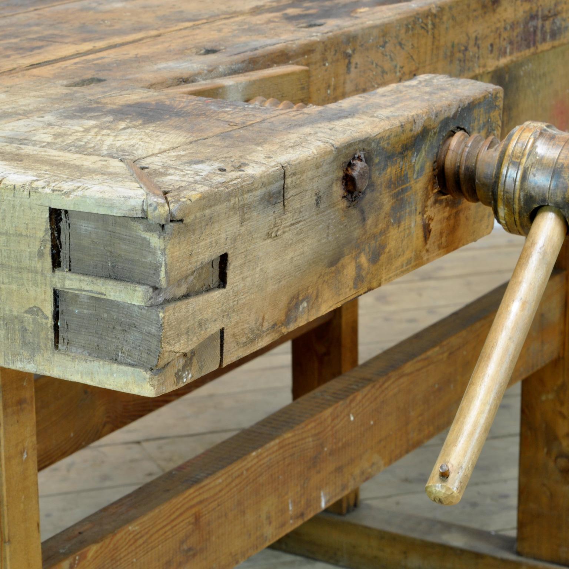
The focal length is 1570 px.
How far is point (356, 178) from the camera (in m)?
1.02
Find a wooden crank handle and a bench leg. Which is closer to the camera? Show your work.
Wooden crank handle: pixel (498, 359), depth ≈ 99.0 cm
Bench leg: pixel (326, 365), depth ≈ 195.4 cm
Comparison: 99.0 < 195.4
Closer to the camera: wooden crank handle
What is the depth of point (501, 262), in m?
2.75
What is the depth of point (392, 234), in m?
1.07
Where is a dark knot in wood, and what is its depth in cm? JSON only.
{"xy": [355, 177], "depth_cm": 101.7}
